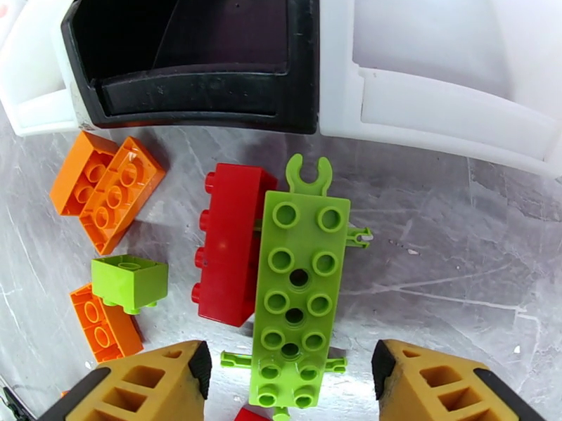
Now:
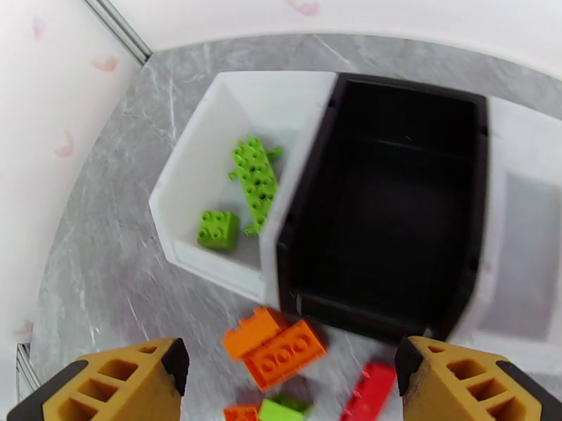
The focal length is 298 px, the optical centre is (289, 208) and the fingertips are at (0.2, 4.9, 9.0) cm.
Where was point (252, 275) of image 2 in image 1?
[64, 95]
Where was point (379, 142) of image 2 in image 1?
out of view
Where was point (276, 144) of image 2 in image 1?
out of view
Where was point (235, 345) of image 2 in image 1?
[60, 194]
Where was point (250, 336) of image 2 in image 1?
[71, 175]
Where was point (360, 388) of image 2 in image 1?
[207, 213]
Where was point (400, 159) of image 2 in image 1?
out of view
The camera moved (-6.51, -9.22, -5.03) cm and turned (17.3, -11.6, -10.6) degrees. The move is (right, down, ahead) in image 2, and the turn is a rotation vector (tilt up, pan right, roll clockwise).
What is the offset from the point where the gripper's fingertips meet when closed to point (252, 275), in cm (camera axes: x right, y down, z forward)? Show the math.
Same point in image 1: (64, 95)
Lens distortion: too large to triangulate
Estimated depth: about 21.0 cm
Right of the camera = (x - centre x) * depth / focal length = (252 - 289) * 21.0 / 298 = -2.6 cm
Down from the camera = (y - centre y) * depth / focal length = (275 - 208) * 21.0 / 298 = 4.7 cm
Offset = (right, down, depth) - fingertips = (-2.6, 4.7, 21.0) - (0.2, 4.9, 9.0) = (-2.8, -0.2, 12.0) cm
Is that point where the fingertips would close? no
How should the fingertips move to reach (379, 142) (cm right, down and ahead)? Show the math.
Same point in image 1: out of view, so can't triangulate
Estimated depth: about 25.8 cm
Right of the camera: about 8.3 cm
Down from the camera: about -6.1 cm
Offset = (right, down, depth) - fingertips = (8.3, -6.1, 25.8) - (0.2, 4.9, 9.0) = (8.1, -11.0, 16.8) cm
Is that point where the fingertips would close? no
